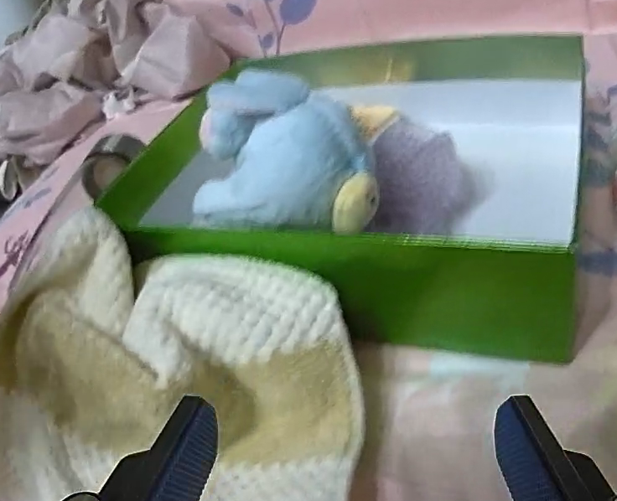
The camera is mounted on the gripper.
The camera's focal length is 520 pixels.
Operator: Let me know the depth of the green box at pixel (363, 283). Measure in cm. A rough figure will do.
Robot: Approx. 21 cm
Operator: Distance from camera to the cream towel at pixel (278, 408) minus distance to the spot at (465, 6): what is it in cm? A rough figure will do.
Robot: Approx. -29 cm
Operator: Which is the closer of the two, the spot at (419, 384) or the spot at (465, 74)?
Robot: The spot at (419, 384)
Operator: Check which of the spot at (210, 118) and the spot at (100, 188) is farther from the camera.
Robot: The spot at (100, 188)
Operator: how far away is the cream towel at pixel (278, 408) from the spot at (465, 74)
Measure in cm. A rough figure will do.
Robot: Approx. 25 cm
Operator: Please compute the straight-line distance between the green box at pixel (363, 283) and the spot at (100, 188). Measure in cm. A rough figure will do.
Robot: Approx. 30 cm
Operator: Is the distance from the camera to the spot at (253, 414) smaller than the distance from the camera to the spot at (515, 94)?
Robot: Yes
